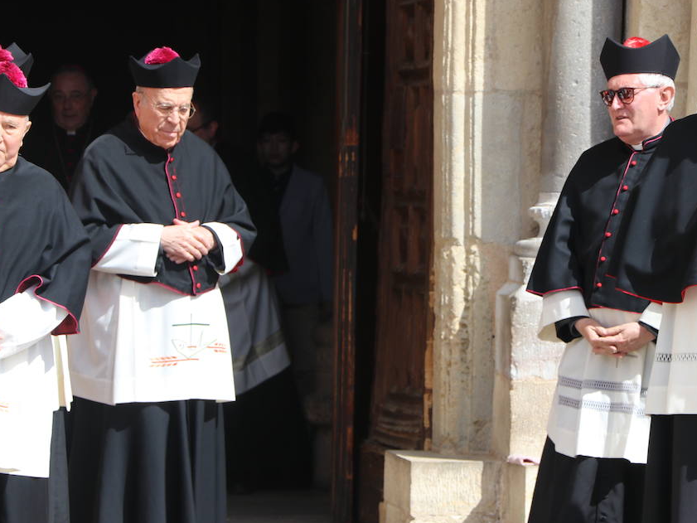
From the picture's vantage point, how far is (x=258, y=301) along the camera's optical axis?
14.5 m

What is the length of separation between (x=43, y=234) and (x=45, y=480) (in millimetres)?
705

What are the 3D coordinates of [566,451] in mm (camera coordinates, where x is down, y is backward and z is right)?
(596, -9321, 684)

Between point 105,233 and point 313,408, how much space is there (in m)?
5.11

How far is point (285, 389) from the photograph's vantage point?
15219 millimetres

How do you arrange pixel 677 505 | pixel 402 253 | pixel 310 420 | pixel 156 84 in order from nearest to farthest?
pixel 677 505
pixel 156 84
pixel 402 253
pixel 310 420

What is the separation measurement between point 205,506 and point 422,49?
246 centimetres

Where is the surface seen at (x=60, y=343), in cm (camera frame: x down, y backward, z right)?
(25, -914, -88)

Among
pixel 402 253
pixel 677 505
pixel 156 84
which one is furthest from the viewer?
pixel 402 253

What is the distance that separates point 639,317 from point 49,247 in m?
1.91

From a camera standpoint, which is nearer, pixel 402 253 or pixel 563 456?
pixel 563 456

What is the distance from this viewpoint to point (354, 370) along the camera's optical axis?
12.5 m

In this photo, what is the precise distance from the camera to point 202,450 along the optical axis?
10814mm

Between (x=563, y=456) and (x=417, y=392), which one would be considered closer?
(x=563, y=456)

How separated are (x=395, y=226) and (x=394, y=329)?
1.45 feet

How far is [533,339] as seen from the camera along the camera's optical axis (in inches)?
442

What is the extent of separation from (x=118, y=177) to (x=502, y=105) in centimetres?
176

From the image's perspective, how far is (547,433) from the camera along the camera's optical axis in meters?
10.1

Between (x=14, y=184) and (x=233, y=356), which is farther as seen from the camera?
(x=233, y=356)

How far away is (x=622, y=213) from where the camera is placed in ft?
30.8

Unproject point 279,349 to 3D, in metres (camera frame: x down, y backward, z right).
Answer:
(0.43, -14.54, -0.34)

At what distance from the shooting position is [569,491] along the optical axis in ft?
30.6

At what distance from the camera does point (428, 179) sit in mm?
12205
